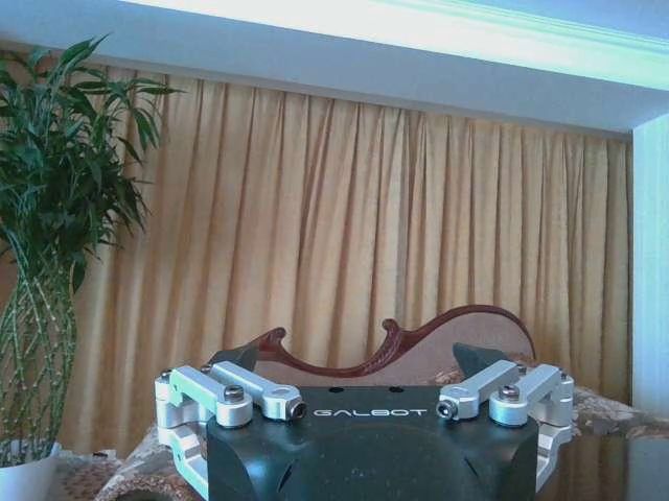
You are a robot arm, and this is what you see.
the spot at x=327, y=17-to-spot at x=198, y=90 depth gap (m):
0.69
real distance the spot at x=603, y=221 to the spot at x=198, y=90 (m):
2.93
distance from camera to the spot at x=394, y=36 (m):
1.92
